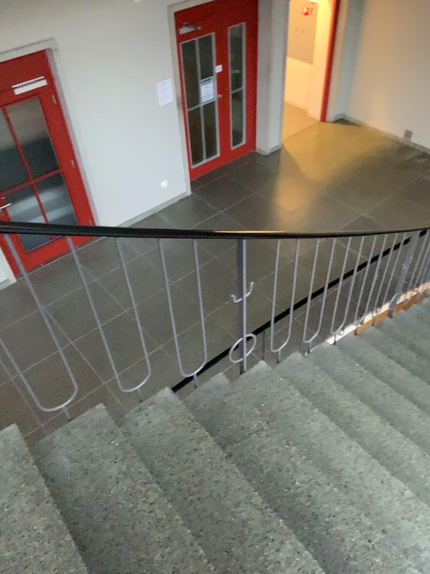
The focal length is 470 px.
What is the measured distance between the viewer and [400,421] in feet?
8.22

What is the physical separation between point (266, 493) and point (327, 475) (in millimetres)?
312

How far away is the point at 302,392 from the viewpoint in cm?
254

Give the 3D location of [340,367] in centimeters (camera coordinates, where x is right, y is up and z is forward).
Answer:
(77, -53, 290)

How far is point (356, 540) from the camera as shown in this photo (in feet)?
5.80

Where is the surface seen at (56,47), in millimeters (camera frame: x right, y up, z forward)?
(-1567, 2316, 4688)

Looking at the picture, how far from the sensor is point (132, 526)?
5.00 feet

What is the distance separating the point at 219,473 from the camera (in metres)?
1.79

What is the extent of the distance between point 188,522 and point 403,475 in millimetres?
1061

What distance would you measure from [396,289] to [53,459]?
2.68 m

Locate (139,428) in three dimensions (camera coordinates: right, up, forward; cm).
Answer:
(-30, -59, 191)

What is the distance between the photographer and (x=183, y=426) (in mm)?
1955

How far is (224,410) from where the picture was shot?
7.17 ft

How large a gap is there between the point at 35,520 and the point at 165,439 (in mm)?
609

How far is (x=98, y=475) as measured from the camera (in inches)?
65.0

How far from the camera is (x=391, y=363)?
3.06m
